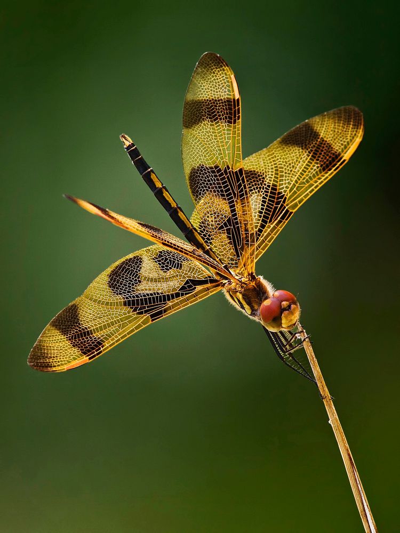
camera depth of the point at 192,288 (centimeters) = 9
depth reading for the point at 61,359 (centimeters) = 9
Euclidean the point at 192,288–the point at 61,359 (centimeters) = 2
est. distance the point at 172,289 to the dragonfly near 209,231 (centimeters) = 1
